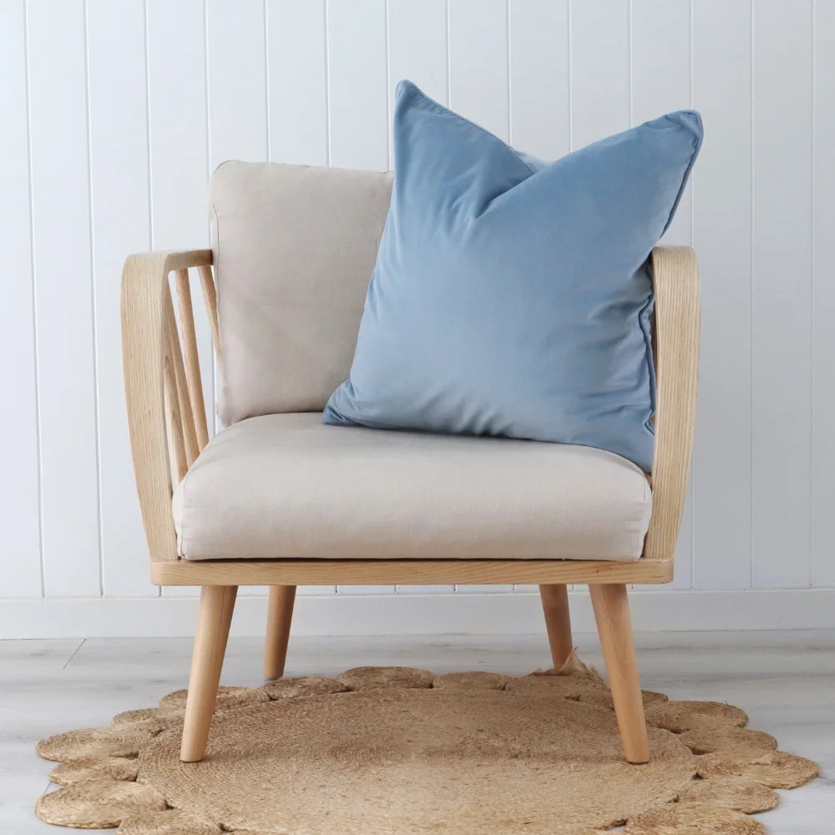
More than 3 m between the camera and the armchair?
no
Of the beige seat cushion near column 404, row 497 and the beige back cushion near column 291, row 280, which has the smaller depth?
the beige seat cushion
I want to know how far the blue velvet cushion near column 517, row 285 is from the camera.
roughly 2.1 m
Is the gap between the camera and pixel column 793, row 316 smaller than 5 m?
yes
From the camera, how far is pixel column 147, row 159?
roughly 2.8 m
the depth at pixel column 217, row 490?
roughly 2.0 m
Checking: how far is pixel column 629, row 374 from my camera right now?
roughly 2.1 m
